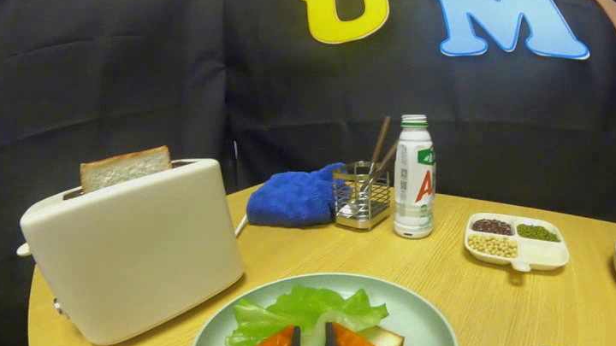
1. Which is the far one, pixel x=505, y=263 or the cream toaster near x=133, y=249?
pixel x=505, y=263
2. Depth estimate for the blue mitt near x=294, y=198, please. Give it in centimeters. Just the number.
48.4
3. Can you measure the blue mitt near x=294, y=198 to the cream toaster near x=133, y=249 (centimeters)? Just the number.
30.8
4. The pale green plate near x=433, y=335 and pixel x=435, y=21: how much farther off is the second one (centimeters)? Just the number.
35.4
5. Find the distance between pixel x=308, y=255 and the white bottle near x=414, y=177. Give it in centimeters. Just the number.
19.8
